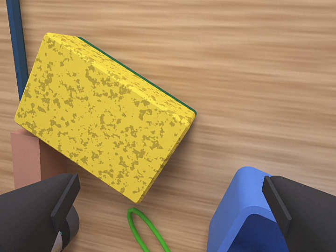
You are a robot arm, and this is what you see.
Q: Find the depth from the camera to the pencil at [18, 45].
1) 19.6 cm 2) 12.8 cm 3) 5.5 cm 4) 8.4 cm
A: 1) 19.6 cm
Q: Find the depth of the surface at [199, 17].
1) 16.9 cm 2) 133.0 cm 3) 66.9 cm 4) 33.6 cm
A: 1) 16.9 cm
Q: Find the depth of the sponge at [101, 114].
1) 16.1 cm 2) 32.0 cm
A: 1) 16.1 cm
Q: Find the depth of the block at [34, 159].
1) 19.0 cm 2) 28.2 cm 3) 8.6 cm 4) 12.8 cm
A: 1) 19.0 cm
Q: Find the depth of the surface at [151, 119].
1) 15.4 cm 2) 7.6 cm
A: 1) 15.4 cm
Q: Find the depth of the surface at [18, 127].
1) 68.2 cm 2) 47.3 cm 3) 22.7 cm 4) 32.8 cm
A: 3) 22.7 cm
